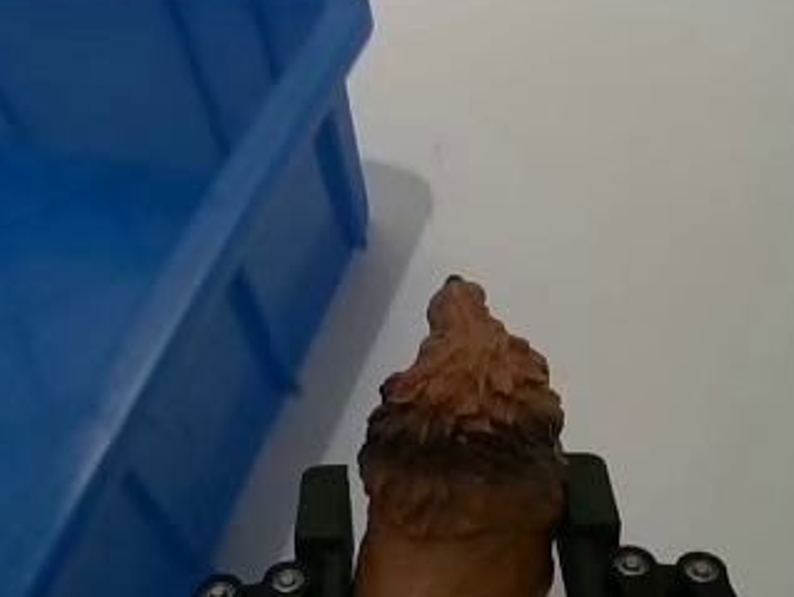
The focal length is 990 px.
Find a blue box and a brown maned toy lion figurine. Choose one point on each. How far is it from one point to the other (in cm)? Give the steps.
Blue box: pixel (56, 171), depth ≈ 29.3 cm
Brown maned toy lion figurine: pixel (460, 458), depth ≈ 15.7 cm
Difference across the image ≈ 12.8 cm
Depth difference = 29.3 - 15.7 = 13.6 cm
Straight-line distance = sqrt(difference across the image^2 + depth difference^2) = sqrt(12.8^2 + 13.6^2) = 18.7 cm
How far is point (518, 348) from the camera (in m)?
0.167
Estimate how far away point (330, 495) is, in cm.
16.2
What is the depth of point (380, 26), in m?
0.328
